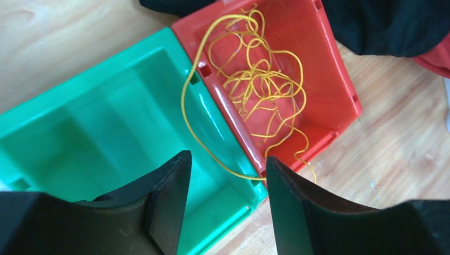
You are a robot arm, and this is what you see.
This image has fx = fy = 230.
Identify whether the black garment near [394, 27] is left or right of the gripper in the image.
right
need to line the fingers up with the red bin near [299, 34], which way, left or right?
right
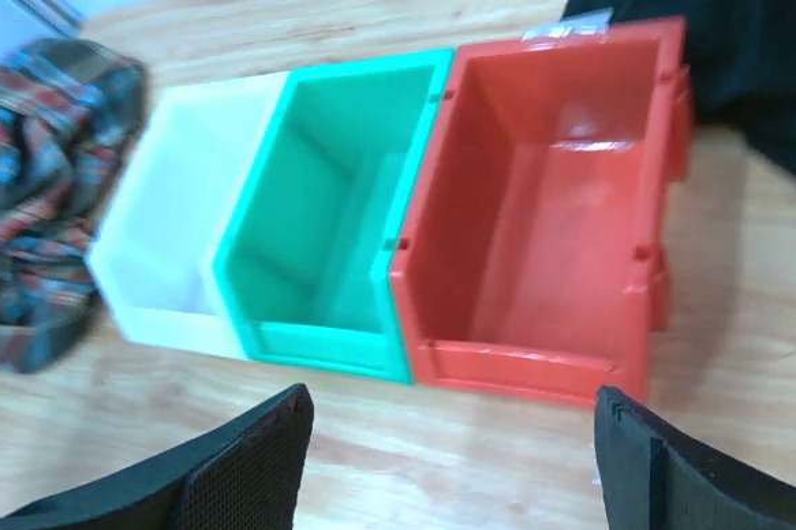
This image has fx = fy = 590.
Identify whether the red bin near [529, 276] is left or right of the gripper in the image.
right
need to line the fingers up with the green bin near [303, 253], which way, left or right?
left
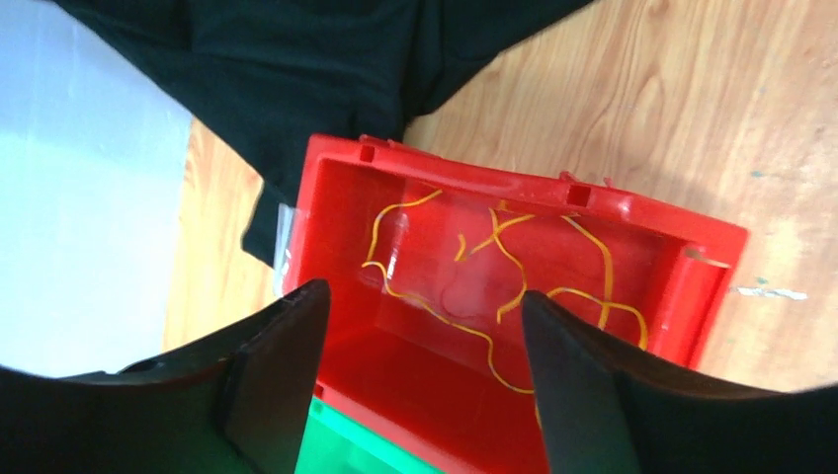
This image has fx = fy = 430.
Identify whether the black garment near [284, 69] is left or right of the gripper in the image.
left
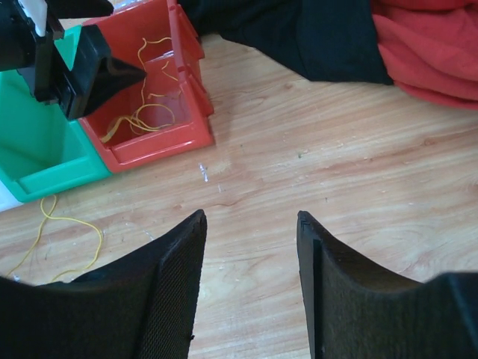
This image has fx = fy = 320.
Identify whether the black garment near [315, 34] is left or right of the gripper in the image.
right
